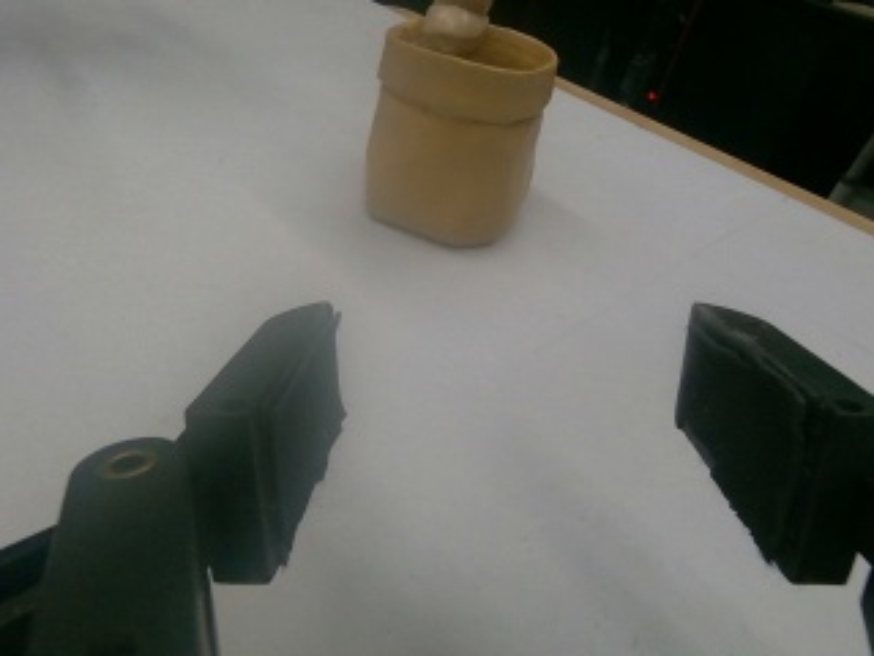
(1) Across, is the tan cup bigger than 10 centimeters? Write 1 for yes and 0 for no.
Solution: 0
